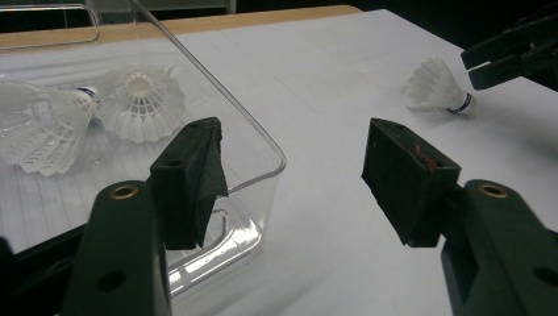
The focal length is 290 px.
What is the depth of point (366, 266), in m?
0.192
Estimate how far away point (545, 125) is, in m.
0.367
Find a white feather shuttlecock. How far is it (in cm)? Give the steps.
Position in the image: (45, 113)
Edges: (40, 172), (48, 87)
Size in pixels = sqrt((48 - 40)**2 + (172 - 87)**2) = 85 px
Actual size ~ 6.2 cm
Distance = focal length * actual size / size in pixels = 290 * 6.2 / 85 = 21.2 cm
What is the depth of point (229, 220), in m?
0.140
